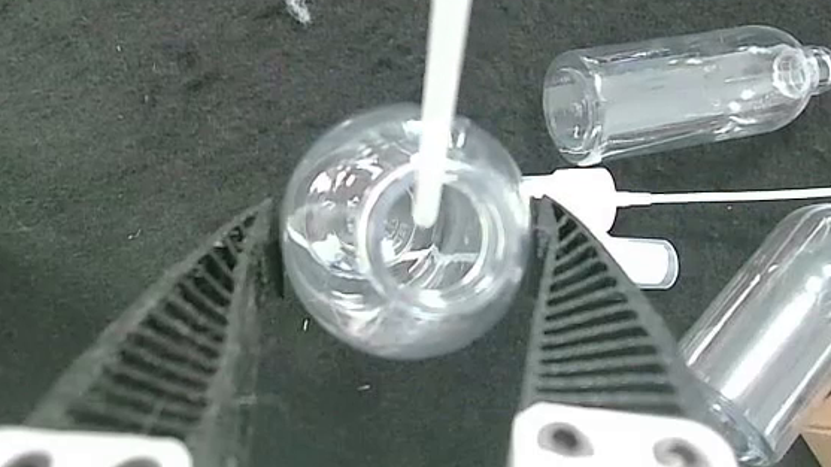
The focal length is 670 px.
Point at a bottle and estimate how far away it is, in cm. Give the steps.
Position in the image: (664, 93)
Opposite edges: (682, 37), (701, 142)
Size in pixels = √((701 − 682)² + (142 − 37)²) = 107 px
True size ≈ 4.1 cm
Depth = focal length × true size / size in pixels = 670 × 4.1 / 107 = 25.7 cm
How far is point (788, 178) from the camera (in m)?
0.266
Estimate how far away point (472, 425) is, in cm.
22.5
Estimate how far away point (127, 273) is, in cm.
22.6
